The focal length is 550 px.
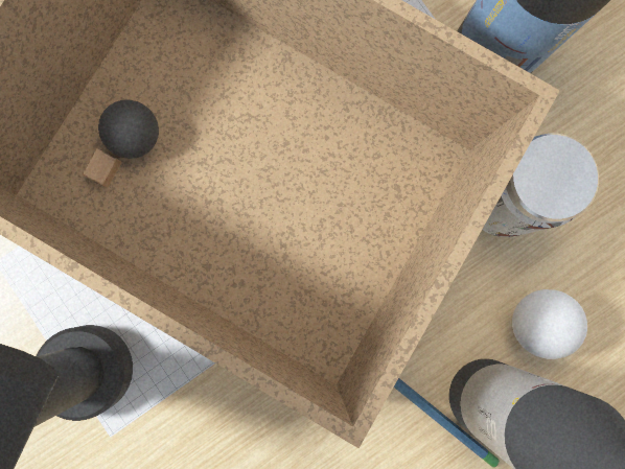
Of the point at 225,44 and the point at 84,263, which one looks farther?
the point at 225,44

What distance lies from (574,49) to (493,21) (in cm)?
17.4

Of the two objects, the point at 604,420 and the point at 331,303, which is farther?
the point at 331,303

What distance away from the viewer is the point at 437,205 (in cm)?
57.4

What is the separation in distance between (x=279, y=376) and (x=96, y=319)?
0.241 meters

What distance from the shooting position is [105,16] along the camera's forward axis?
1.768 feet

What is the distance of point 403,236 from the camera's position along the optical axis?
570 mm

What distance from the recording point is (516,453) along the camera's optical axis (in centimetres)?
38.9

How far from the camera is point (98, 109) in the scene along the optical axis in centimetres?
57.3

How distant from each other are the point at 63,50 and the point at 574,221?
0.530 metres

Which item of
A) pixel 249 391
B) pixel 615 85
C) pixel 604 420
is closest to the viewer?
pixel 604 420

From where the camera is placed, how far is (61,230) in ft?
1.642

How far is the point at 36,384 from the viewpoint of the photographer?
0.349m

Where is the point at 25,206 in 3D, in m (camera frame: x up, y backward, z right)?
(0.027, -0.520, -0.271)

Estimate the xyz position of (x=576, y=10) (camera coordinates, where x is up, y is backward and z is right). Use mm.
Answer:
(166, -415, 196)

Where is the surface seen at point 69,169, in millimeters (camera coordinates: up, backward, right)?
(66, -566, -250)

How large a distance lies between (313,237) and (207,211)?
0.111m

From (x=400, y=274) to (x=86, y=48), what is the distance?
38.1cm

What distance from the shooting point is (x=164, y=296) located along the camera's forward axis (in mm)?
474

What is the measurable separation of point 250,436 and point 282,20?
0.410 m

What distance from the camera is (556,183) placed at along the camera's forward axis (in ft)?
1.512

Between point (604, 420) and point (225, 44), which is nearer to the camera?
point (604, 420)

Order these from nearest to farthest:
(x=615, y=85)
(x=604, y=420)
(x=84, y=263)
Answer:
(x=604, y=420), (x=84, y=263), (x=615, y=85)
